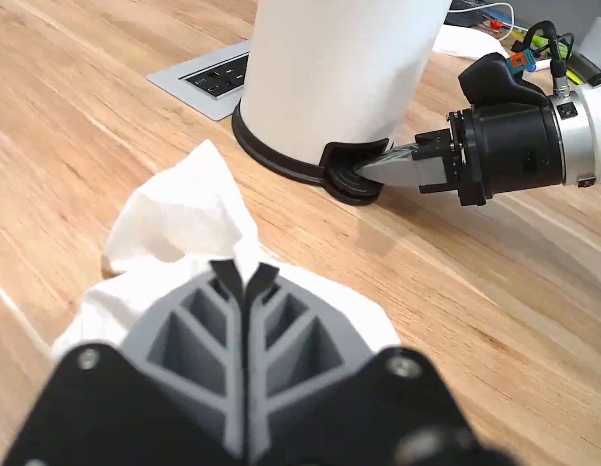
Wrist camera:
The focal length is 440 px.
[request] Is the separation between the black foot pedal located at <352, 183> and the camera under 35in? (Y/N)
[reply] Y.
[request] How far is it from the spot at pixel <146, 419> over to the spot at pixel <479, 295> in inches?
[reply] 14.3in.
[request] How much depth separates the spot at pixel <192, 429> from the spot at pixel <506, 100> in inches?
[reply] 10.9in.
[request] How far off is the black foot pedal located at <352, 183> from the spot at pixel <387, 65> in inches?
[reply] 4.4in.
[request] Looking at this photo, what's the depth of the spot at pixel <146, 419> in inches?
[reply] 2.7in.
